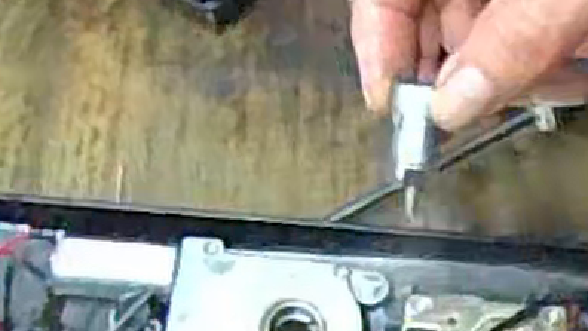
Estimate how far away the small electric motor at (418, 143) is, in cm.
29.8
